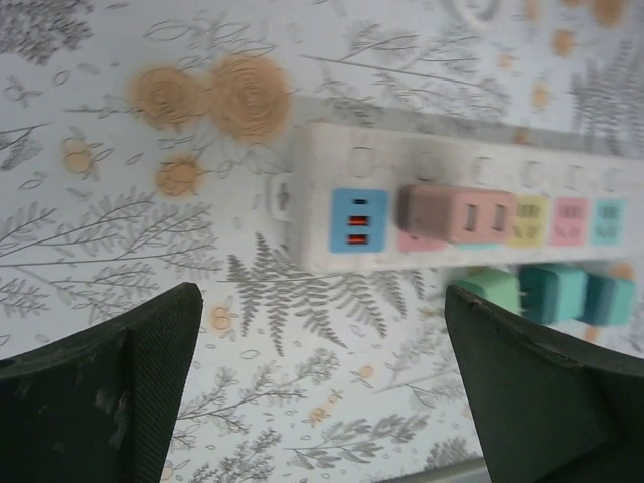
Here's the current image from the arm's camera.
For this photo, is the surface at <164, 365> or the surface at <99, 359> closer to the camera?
The surface at <99, 359>.

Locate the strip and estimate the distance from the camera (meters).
<332, 176>, 0.203 meters

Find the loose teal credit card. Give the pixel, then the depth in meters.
I can't find the loose teal credit card in this picture.

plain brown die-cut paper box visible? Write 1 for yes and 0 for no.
0

